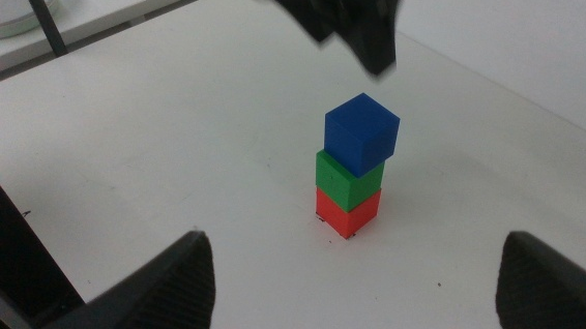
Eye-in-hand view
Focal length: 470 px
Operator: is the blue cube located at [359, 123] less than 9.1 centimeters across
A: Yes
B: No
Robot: A
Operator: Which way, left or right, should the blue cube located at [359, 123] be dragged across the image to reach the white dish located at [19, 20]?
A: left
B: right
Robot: A
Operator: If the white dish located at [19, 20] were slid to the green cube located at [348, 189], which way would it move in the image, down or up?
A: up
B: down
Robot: B
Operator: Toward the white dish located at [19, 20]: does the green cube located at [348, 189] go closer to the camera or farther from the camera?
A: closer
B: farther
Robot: B
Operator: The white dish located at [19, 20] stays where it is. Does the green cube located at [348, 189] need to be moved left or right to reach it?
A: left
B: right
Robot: A
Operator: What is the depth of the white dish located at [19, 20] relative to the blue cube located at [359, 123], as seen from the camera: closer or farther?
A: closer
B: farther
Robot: B
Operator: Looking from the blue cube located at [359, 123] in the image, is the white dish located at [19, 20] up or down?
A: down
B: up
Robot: B
